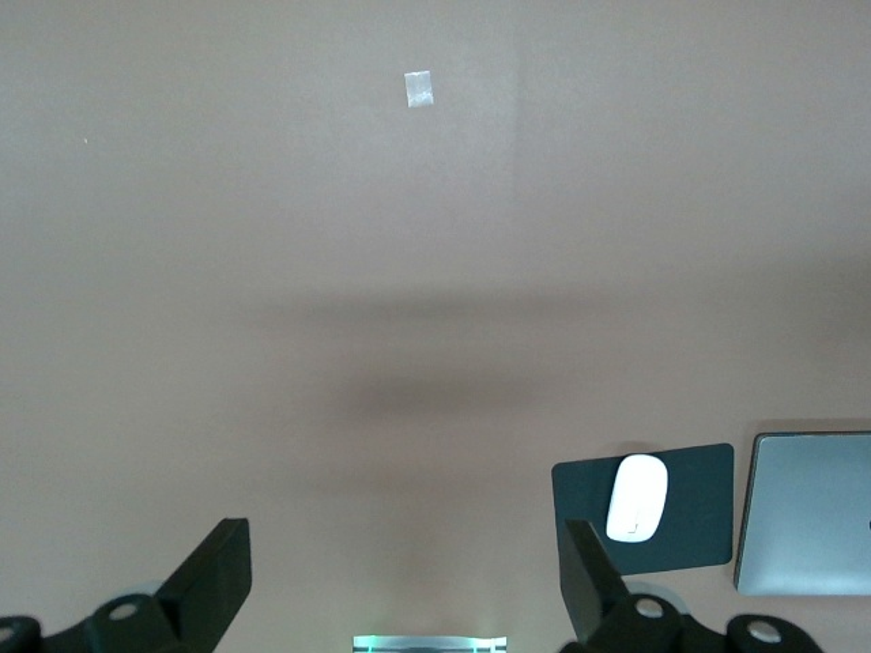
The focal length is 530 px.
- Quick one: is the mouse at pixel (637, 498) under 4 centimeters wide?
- no
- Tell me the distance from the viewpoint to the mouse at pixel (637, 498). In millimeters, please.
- The camera is 592 millimeters from the mouse at pixel (637, 498).
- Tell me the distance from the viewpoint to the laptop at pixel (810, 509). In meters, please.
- 0.61 meters from the camera.
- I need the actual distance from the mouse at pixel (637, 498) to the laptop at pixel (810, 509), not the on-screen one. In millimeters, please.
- Around 209 millimeters, point to point.
